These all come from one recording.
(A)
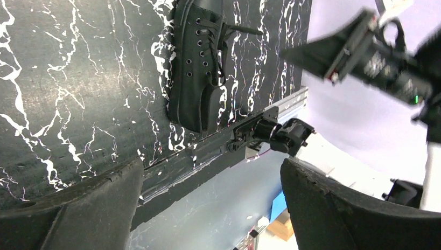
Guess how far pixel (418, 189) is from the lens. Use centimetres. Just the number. 45.9
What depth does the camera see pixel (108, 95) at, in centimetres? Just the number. 33.8
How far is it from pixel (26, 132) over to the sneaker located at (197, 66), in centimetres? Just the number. 25.1
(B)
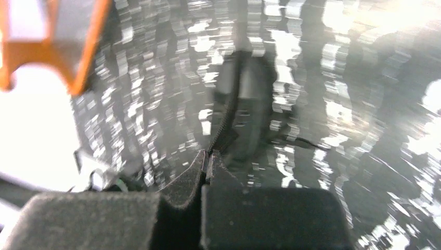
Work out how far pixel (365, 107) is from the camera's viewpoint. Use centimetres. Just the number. 24.1
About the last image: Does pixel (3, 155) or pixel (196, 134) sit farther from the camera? pixel (3, 155)
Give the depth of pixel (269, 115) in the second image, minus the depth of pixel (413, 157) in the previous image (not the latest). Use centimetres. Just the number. -37.8
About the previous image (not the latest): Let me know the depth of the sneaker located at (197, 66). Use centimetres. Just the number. 38.2
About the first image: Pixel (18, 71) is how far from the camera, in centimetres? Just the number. 25.5
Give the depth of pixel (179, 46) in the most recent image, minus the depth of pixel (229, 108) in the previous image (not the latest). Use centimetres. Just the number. -18.1
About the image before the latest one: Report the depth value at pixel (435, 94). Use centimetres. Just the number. 31.8
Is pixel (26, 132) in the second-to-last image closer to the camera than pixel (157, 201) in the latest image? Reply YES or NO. NO
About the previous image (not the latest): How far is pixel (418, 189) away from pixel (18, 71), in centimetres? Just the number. 67.6
